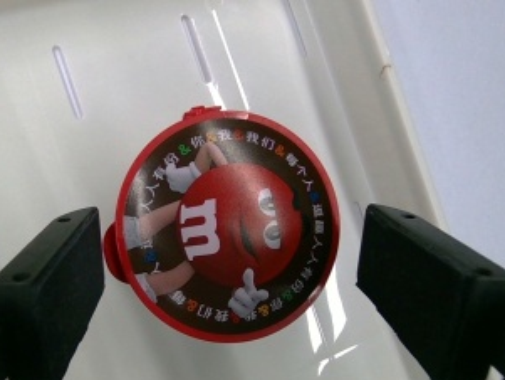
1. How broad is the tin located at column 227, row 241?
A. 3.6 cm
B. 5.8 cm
B. 5.8 cm
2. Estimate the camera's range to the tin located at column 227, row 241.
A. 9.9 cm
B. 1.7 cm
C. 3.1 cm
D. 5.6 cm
A. 9.9 cm
